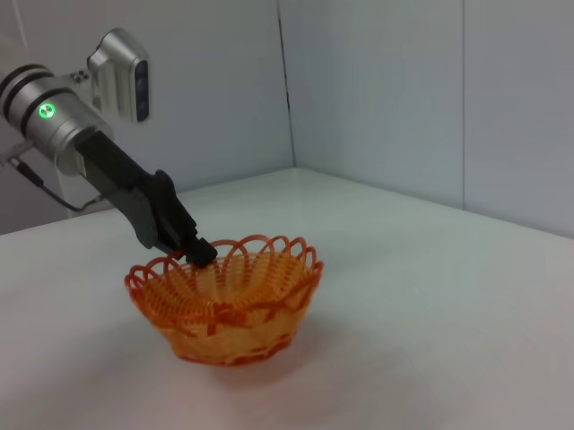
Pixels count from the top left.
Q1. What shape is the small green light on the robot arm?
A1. Round

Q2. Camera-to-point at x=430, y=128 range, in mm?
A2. 705

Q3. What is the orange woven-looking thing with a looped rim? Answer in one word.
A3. Basket

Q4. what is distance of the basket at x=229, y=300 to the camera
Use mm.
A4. 435

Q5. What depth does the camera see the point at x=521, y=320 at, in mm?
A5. 416

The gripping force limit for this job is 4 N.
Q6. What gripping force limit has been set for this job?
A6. 4 N

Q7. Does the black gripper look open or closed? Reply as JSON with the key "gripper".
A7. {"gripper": "closed"}

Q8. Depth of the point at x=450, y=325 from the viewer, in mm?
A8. 418

